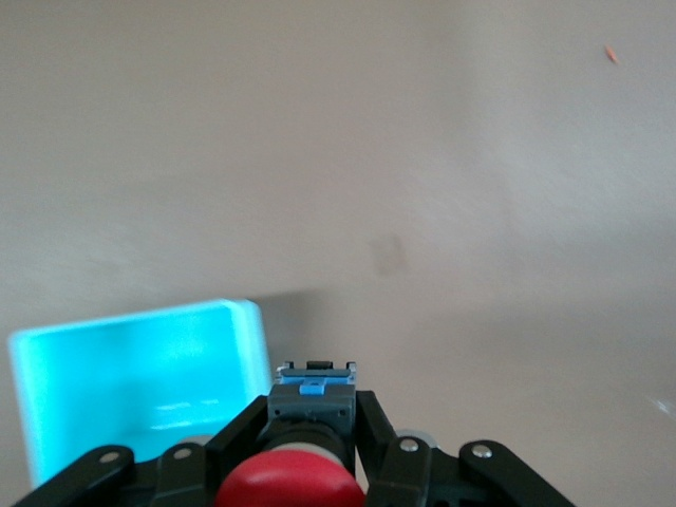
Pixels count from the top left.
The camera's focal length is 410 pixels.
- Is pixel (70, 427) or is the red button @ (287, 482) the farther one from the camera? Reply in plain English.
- Pixel (70, 427).
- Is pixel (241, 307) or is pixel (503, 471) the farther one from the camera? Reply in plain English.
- Pixel (241, 307).
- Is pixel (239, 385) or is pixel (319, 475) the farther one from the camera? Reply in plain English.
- Pixel (239, 385).
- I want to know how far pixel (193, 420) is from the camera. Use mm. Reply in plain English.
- Somewhere near 319 mm.
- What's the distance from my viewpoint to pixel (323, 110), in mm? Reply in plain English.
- Roughly 313 mm.
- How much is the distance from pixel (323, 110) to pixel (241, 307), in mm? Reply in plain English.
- My estimate is 161 mm.
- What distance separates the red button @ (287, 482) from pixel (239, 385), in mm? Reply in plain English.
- Roughly 241 mm.
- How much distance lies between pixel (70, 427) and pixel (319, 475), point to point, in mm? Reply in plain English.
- ~271 mm
